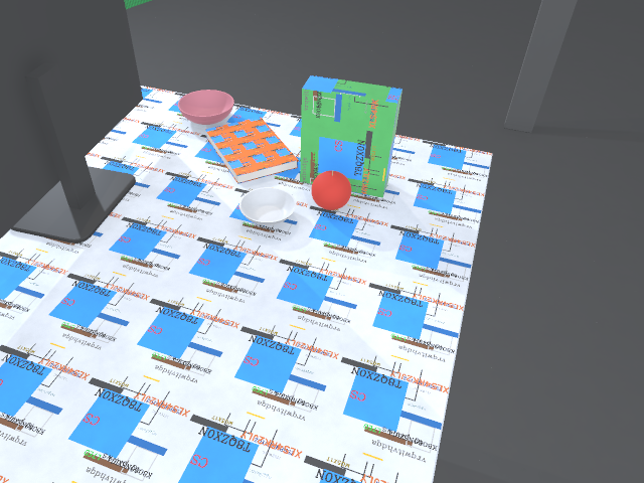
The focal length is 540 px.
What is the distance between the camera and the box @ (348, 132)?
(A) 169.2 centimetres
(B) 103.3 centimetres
(B) 103.3 centimetres
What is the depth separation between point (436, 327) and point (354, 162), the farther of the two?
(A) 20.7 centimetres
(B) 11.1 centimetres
(A) 20.7 centimetres
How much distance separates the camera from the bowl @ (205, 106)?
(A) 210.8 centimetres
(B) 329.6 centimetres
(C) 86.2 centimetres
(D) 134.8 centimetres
(D) 134.8 centimetres
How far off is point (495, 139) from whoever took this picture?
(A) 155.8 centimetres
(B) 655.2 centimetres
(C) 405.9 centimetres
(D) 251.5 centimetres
(D) 251.5 centimetres
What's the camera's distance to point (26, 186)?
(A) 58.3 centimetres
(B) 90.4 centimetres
(B) 90.4 centimetres
